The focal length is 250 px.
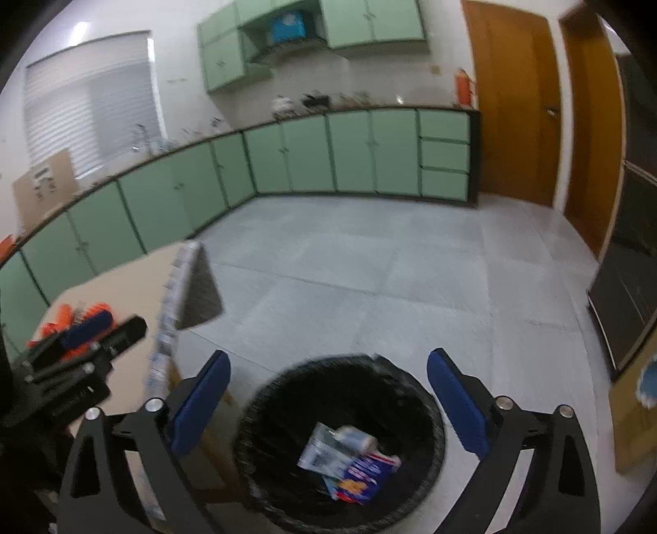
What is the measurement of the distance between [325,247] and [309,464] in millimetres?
1151

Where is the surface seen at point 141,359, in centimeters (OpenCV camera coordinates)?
(-22.8, 9.7, 23.4)

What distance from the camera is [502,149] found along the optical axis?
1.66 metres

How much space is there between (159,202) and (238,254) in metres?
0.82

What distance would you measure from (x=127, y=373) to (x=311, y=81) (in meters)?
2.79

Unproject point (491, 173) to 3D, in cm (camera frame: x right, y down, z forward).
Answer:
(152.3, -100.1, 184.4)

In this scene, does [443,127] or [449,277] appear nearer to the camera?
[449,277]

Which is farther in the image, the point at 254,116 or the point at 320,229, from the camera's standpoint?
the point at 254,116

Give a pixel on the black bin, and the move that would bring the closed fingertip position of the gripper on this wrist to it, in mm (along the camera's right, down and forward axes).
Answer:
(263,415), offset (-119, 205, 265)

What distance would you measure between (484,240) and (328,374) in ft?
4.34

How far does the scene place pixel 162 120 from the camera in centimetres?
170.3

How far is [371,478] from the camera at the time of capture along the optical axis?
383mm

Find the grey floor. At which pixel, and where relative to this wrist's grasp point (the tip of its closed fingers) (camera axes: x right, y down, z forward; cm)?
(390, 288), offset (26.5, -0.2, 94.2)

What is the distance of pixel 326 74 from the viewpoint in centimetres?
189.8

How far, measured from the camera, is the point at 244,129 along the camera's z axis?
207.7cm

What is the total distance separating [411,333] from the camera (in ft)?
2.80

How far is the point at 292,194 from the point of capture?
2.36 metres

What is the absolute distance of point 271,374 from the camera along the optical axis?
2.580 feet

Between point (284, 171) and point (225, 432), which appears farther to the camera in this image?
point (284, 171)
